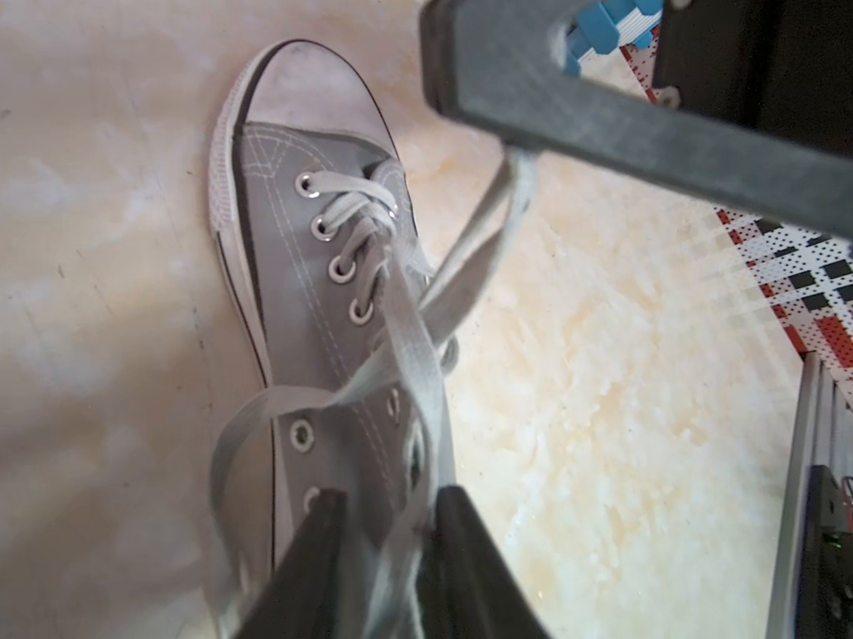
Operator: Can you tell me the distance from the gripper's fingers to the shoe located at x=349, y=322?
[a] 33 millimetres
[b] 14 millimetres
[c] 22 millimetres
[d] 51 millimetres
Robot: d
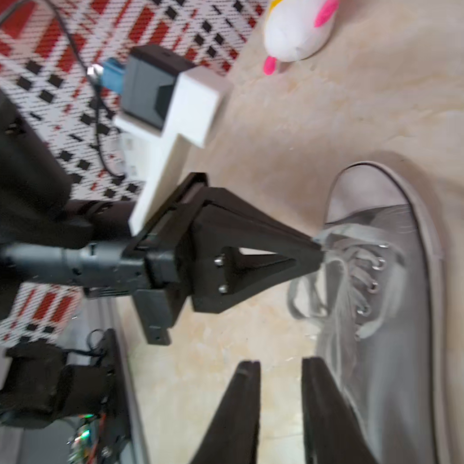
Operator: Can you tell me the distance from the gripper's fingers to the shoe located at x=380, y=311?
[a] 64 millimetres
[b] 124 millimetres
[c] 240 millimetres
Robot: b
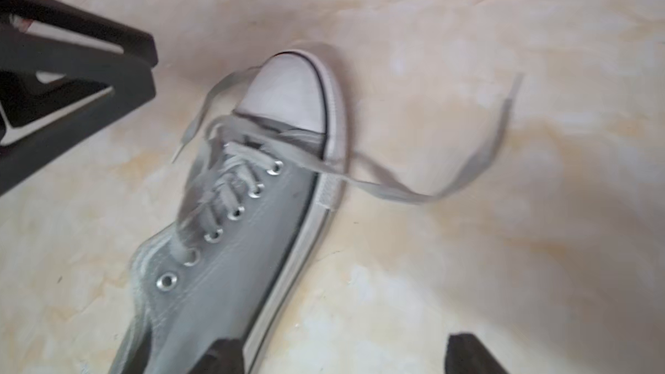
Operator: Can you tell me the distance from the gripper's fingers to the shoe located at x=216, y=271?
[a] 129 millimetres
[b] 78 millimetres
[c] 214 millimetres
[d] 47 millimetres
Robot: a
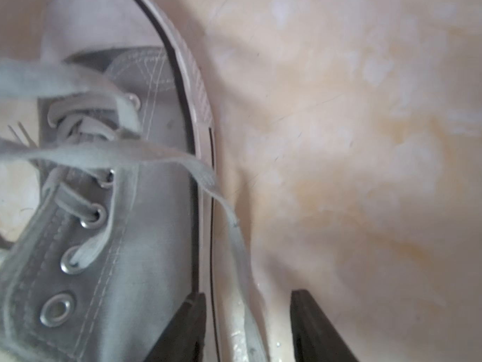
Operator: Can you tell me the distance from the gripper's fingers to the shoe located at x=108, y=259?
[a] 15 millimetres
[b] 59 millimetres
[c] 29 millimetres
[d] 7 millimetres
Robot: b
